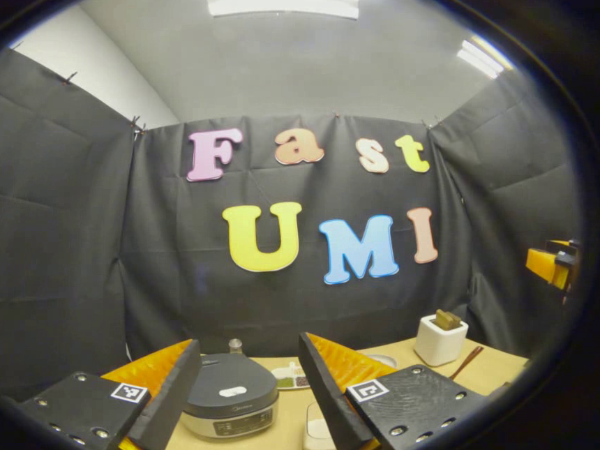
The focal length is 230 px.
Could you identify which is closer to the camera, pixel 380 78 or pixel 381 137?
pixel 381 137

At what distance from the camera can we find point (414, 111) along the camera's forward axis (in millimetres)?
2487

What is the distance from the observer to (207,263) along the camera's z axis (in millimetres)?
930

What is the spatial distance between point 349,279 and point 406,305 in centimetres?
39.8

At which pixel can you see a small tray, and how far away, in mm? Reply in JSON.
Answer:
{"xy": [290, 377], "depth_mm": 664}

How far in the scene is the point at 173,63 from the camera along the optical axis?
5.299 ft

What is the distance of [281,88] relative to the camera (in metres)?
2.347

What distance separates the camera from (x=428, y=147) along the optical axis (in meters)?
1.259

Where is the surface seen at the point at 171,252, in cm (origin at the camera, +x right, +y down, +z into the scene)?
(-59.7, 14.9, 91.6)

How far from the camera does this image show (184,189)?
1022 millimetres

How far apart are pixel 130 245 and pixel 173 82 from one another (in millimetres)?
2529

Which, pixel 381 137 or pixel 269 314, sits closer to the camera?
pixel 269 314

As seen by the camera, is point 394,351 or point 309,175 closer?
point 394,351

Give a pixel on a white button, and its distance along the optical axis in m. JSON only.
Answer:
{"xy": [232, 391], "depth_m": 0.320}

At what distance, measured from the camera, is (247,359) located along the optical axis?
49.3 centimetres

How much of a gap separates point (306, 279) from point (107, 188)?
115.7 centimetres

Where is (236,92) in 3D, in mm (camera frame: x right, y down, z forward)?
(-703, -1967, 2334)

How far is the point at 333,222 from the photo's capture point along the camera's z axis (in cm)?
104.9

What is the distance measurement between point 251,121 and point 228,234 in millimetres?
822

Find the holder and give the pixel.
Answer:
(440,340)
